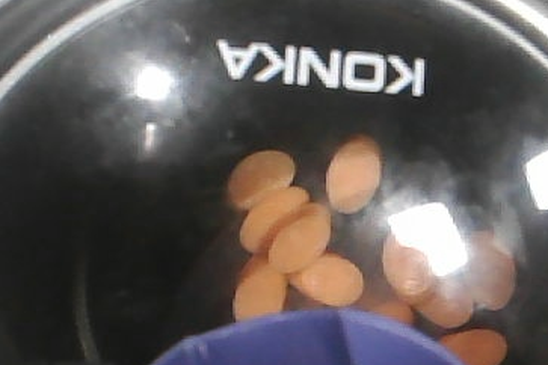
- the ham located at (302, 242) width across: 1.4 cm
